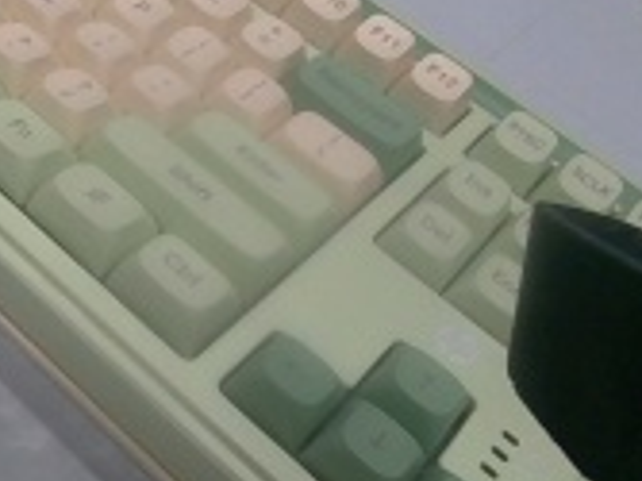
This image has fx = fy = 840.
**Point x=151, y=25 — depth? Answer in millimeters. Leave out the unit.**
207

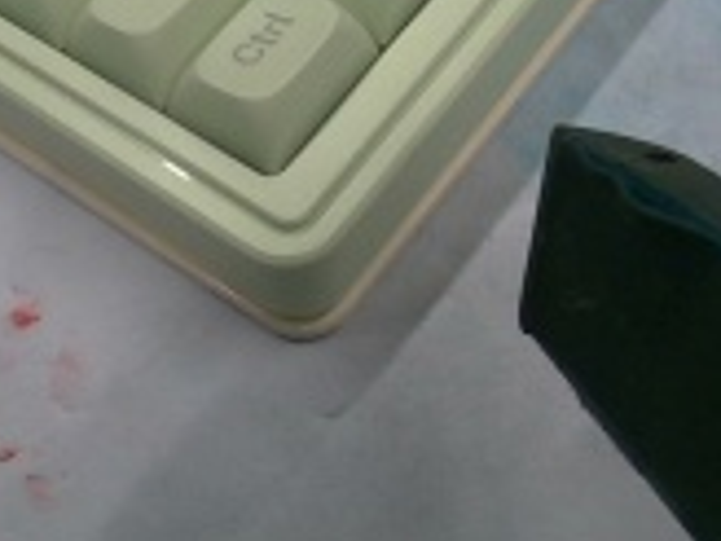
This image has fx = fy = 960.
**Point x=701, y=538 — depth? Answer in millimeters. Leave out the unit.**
91

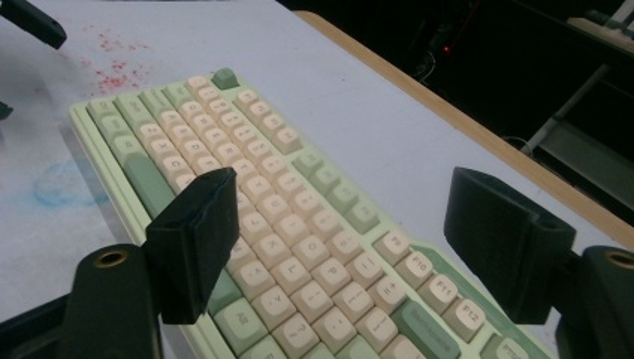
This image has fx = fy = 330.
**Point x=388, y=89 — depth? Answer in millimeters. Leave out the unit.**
445

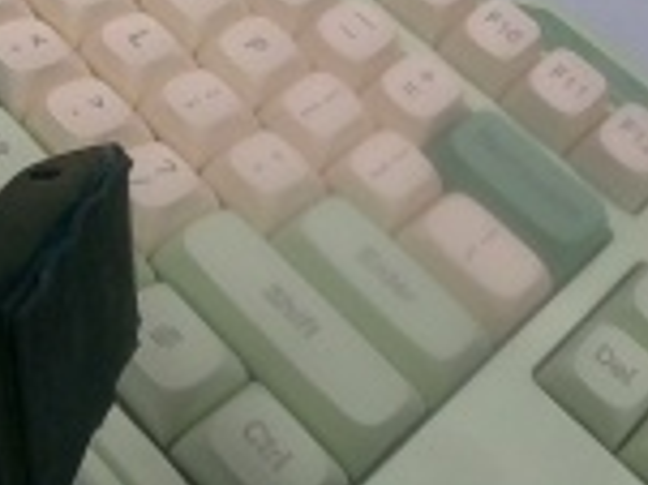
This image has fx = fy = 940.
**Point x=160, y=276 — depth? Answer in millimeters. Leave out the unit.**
160

